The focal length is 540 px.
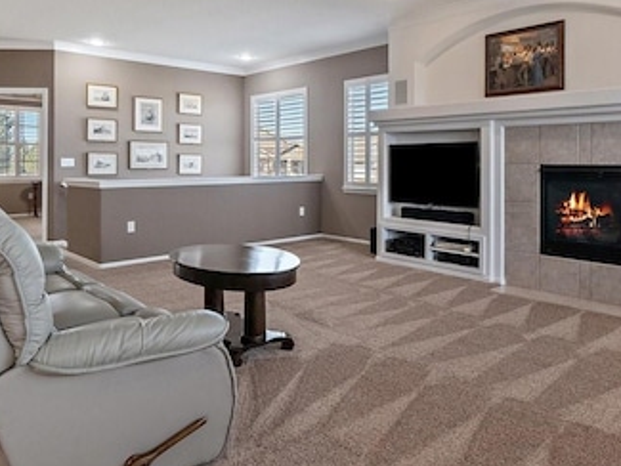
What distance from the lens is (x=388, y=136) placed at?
19.1ft

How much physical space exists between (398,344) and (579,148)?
222 centimetres

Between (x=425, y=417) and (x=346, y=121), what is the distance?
5.25 meters

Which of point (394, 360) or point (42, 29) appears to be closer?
point (394, 360)

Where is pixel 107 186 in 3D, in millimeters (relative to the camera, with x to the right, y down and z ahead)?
(-2047, -514, 5876)

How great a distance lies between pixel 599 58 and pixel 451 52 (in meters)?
1.53

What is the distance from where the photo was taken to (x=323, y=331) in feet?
12.0

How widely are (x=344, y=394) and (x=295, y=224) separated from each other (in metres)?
4.88

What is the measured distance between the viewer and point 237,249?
3.77 metres

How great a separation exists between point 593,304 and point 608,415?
1.91 meters

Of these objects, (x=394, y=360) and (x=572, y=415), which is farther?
(x=394, y=360)

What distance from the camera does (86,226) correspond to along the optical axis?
6275 mm

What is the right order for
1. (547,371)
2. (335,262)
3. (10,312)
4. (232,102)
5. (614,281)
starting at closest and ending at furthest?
(10,312)
(547,371)
(614,281)
(335,262)
(232,102)

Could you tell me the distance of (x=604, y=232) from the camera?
4.03 metres

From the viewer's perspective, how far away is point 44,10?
5709mm

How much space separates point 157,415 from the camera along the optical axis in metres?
1.97

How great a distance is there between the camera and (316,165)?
25.5 ft

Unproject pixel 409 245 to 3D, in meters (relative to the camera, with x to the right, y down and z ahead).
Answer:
(1.08, 0.12, 5.69)

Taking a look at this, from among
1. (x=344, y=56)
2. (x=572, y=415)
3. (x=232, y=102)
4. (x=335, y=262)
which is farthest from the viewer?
(x=232, y=102)

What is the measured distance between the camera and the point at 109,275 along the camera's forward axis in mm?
5551

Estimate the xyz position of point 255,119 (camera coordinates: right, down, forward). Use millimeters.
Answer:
(-856, -1870, 8818)

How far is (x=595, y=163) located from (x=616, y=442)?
2.50 meters

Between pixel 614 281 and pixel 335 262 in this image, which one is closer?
pixel 614 281
